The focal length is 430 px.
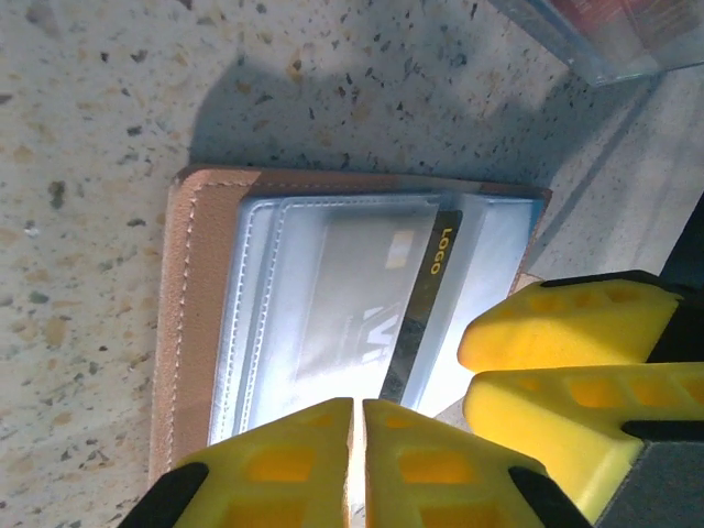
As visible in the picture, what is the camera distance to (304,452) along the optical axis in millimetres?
69

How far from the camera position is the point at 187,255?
7.8cm

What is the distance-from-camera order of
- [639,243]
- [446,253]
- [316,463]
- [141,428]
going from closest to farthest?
[316,463]
[141,428]
[446,253]
[639,243]

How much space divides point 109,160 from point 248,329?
4.2 cm

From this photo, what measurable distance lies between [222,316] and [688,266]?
0.686 meters

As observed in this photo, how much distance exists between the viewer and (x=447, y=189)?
0.414ft

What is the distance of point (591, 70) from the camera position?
0.160 metres

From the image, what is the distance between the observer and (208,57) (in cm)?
7.1

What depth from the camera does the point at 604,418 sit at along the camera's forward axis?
92 mm

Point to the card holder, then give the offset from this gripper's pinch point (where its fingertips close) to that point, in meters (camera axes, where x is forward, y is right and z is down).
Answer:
[182,331], offset (-0.009, -0.035, -0.021)

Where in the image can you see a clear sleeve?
(320,298)

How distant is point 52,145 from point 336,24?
0.183 feet

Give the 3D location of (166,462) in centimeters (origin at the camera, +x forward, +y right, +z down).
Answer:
(9.5, -4.1, 4.4)

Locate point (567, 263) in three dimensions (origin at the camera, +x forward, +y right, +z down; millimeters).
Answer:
(258, 130, 0)

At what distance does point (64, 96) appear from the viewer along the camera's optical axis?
0.198ft

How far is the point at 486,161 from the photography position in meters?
0.145

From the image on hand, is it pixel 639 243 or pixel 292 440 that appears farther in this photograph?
pixel 639 243

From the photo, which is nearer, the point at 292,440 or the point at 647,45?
the point at 292,440
